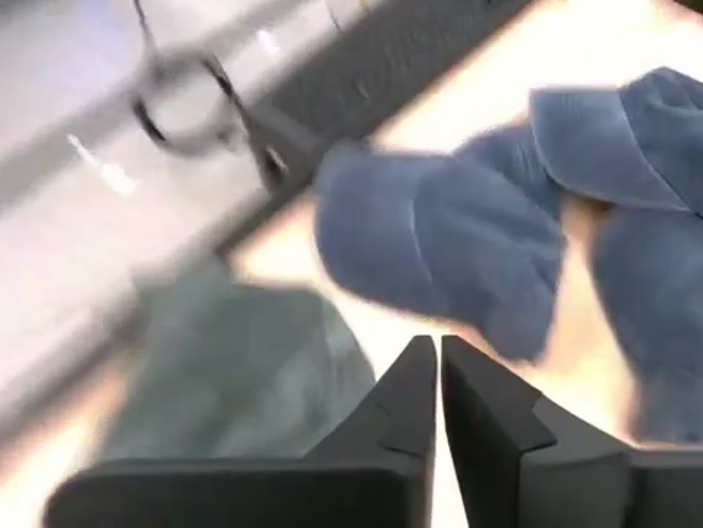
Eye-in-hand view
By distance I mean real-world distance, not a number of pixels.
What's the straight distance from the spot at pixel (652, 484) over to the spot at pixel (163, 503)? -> 4 cm.
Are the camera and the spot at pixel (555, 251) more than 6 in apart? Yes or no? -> Yes.
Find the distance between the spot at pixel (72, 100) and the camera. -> 162 cm.
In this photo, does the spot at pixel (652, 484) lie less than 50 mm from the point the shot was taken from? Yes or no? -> Yes.
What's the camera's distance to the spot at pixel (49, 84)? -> 165 cm.
